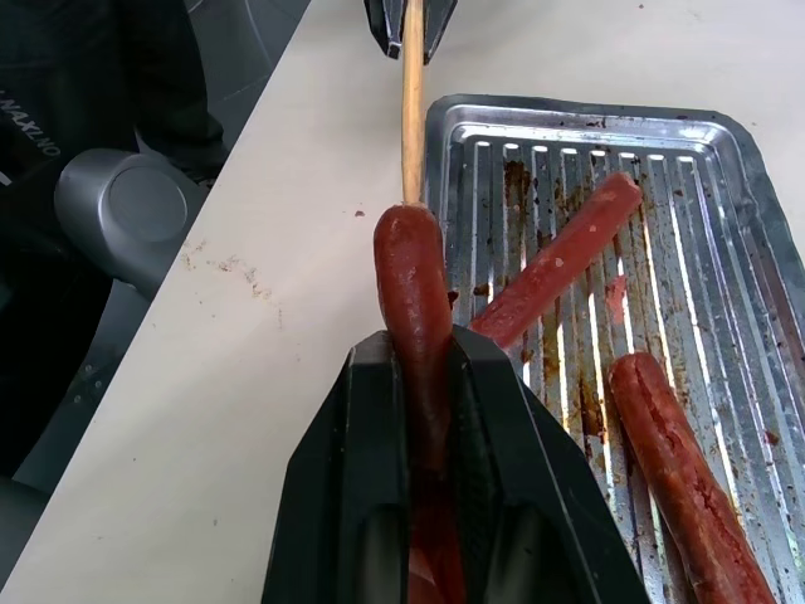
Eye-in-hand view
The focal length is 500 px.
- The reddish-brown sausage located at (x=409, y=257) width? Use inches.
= 0.4
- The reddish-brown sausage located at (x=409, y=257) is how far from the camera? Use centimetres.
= 8.7
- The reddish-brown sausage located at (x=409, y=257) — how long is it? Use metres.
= 0.046
